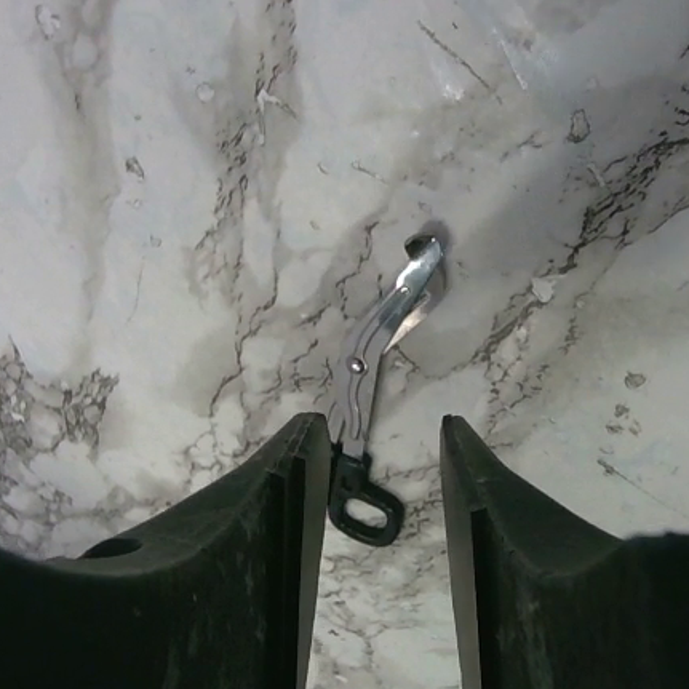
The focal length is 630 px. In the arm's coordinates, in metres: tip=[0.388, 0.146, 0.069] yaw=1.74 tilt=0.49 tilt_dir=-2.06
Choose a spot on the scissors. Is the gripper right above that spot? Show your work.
Scissors: at (418, 290)
Where the gripper would land: (453, 327)
Error right in the picture ≈ -0.010 m
Error up in the picture ≈ 0.011 m
Picture right, in the arm's axes = (cos(yaw), sin(yaw)) = (cos(1.74), sin(1.74)) = (-0.168, 0.986)
Picture up, in the arm's axes = (-sin(yaw), cos(yaw)) = (-0.986, -0.168)
Move = error right × picture right + error up × picture up = -0.010 × (-0.168, 0.986) + 0.011 × (-0.986, -0.168) = (-0.009, -0.012) m
Target = tip + move = (0.388, 0.146) + (-0.009, -0.012) = (0.379, 0.134) m
Distance to move = √((-0.009)² + (-0.012)²) = 0.015 m
Lined up (within 0.02 m)? 0.015 < 0.02, so yes
